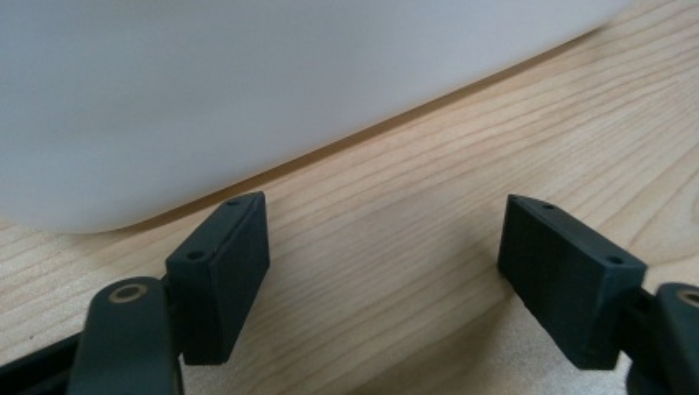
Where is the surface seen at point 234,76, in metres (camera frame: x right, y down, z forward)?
(-0.025, -0.026, 0.077)

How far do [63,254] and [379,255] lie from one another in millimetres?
96

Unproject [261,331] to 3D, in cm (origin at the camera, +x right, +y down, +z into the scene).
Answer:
(-2.4, 3.7, 9.7)

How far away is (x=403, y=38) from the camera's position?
0.09 meters

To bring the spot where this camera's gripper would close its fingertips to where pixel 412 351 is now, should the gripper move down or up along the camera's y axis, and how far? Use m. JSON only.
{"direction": "down", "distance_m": 0.034}

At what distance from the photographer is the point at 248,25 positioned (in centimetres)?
6.9

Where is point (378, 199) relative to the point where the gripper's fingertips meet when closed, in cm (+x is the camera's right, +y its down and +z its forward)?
(0.0, -0.7, 0.4)

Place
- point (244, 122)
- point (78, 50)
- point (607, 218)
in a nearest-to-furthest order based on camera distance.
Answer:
point (78, 50), point (244, 122), point (607, 218)

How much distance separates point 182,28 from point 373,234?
0.07m

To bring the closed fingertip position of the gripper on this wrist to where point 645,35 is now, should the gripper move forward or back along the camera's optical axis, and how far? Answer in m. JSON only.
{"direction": "forward", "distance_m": 0.044}

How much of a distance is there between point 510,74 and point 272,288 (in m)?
0.12

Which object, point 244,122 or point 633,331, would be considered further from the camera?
point 244,122

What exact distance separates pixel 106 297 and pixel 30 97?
1.49 inches

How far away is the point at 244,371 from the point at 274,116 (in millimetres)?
67

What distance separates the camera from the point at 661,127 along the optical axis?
132mm

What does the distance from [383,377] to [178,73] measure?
8.6 cm

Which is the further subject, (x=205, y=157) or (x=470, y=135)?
(x=470, y=135)

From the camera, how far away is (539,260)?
0.08 metres

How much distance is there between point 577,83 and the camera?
0.470 ft

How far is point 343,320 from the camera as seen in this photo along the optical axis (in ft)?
0.33

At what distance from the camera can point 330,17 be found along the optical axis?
7.7 cm

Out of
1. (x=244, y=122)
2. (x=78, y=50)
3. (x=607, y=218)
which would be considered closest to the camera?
(x=78, y=50)

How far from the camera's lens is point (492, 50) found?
0.387 feet

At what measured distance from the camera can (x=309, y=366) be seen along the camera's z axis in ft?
0.31

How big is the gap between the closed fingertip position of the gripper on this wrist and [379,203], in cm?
0.6

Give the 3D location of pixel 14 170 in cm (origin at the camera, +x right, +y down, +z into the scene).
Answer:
(-6.8, -0.6, 7.2)

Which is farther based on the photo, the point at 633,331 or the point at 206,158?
the point at 206,158
